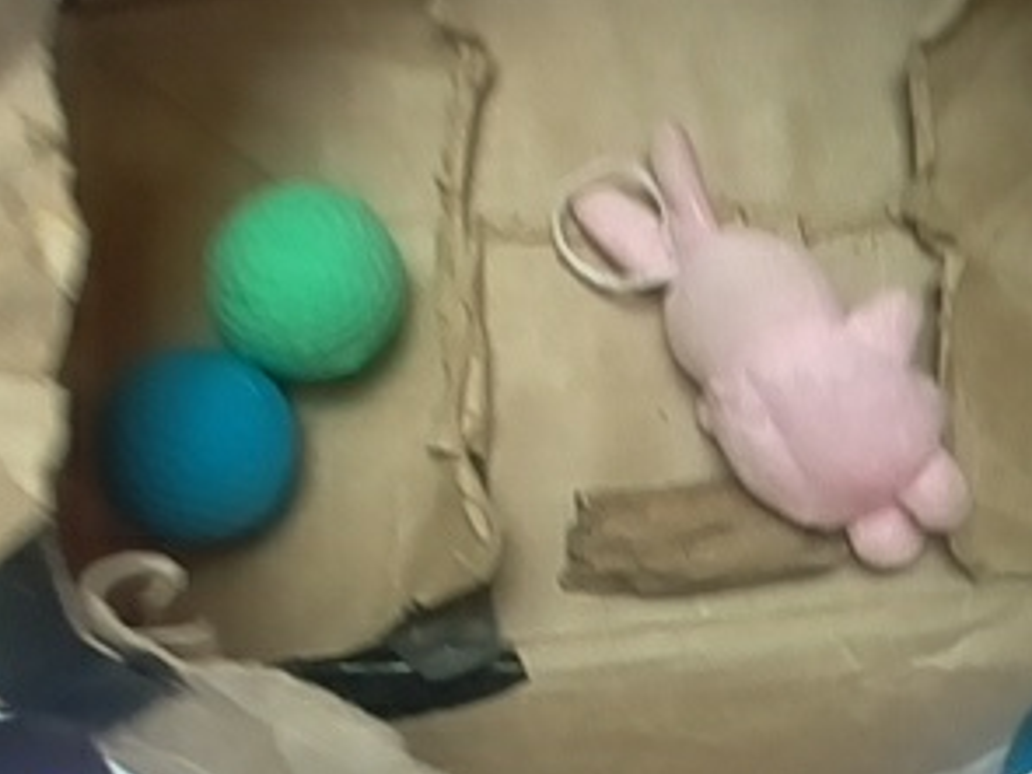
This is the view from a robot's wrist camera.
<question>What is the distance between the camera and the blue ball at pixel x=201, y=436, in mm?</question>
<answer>227mm</answer>
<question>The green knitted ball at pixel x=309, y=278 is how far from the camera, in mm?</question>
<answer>225mm</answer>
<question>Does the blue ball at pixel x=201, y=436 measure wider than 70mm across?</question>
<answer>no</answer>
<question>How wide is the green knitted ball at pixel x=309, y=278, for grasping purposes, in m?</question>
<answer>0.039m</answer>
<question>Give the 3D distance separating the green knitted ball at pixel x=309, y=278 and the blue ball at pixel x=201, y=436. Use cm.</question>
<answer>3.8cm</answer>
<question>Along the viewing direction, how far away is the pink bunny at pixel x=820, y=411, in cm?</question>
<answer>22.7cm</answer>
